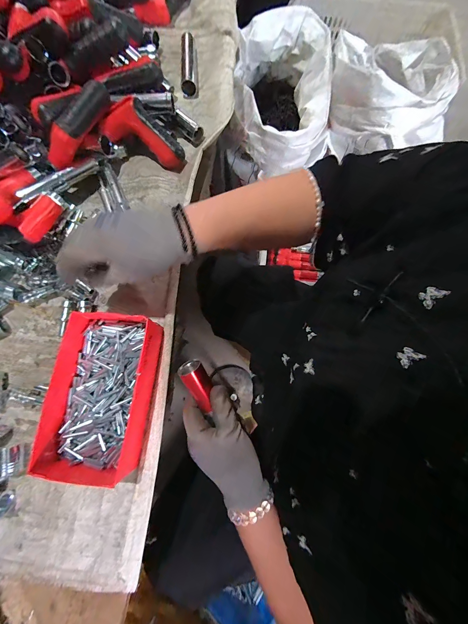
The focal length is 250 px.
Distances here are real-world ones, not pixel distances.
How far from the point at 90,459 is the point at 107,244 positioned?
260 millimetres

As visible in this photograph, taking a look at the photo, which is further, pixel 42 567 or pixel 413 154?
pixel 42 567

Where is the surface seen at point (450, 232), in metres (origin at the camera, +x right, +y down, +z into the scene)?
(0.177, -0.065, 0.203)

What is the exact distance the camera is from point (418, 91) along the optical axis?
28.89 inches

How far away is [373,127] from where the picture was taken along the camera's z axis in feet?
2.064

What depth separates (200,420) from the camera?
0.303 m

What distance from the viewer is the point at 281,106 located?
0.814m

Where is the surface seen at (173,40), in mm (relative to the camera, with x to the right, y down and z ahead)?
(-120, -543, 499)

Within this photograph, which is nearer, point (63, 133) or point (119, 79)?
point (63, 133)

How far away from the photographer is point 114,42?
38.4cm

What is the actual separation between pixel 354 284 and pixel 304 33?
85.4 centimetres

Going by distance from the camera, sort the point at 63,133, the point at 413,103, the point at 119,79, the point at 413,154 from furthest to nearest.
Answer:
the point at 413,103
the point at 119,79
the point at 63,133
the point at 413,154

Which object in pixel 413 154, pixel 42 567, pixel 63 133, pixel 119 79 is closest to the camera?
pixel 413 154

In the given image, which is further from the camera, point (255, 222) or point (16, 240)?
point (16, 240)

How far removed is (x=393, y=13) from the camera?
99.4 cm

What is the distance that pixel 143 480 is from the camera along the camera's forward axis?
1.033 ft

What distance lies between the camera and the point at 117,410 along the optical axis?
0.316 metres

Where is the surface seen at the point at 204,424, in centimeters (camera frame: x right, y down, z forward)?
(-3.6, 13.6, 30.2)

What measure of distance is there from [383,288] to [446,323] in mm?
55

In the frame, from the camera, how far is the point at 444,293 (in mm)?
188

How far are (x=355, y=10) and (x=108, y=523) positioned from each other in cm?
181.2

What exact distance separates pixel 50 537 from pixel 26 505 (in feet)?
0.176

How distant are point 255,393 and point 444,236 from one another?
0.415m
